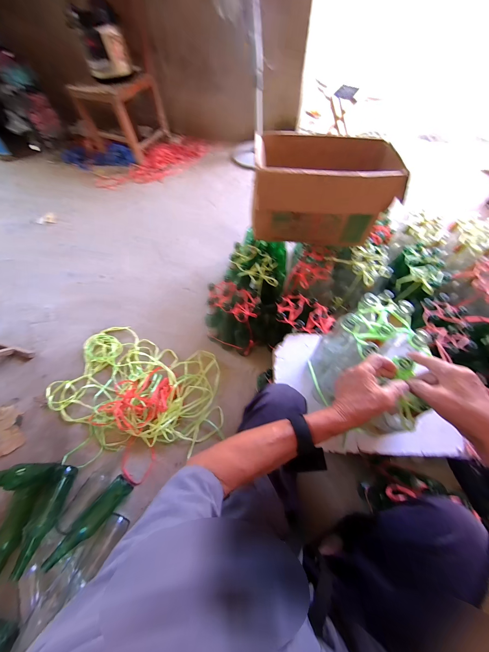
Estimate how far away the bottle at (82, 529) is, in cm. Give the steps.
Edge pixels: (128, 479), (43, 571)
Real size ≈ 38.3 cm
Apparent size = √((128 - 43)² + (571 - 479)²) = 125 px
Focal length ≈ 230 px
Distance = focal length × real size / apparent size = 230 × 38.3 / 125 = 70.5 cm
